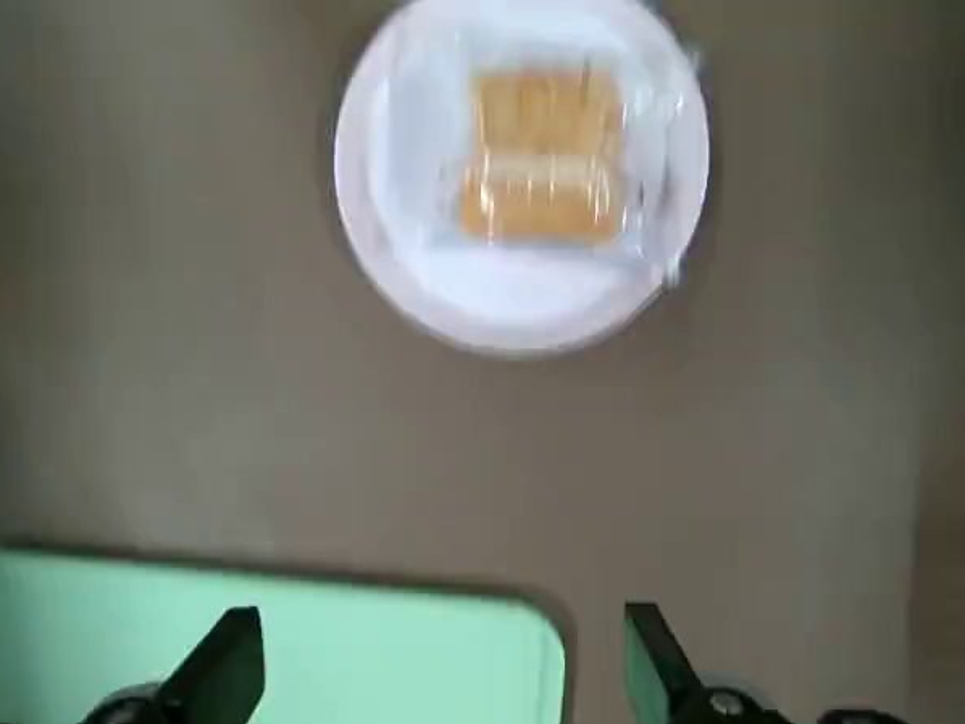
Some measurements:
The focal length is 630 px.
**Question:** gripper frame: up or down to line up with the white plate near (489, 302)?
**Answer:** up

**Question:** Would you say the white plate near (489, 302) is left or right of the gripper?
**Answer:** right

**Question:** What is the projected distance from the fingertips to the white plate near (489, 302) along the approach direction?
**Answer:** roughly 18.6 centimetres

